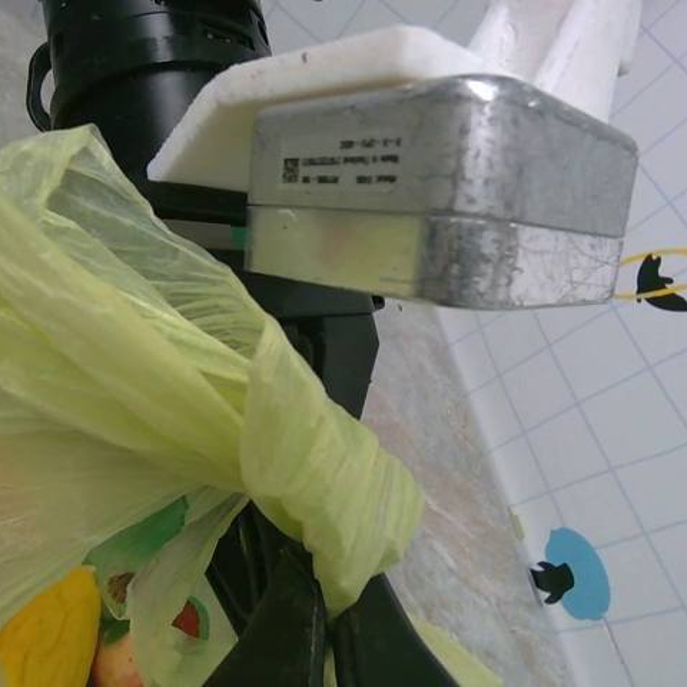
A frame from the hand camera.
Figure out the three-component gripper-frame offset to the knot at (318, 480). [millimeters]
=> 2 to the left, 23 up and 10 back
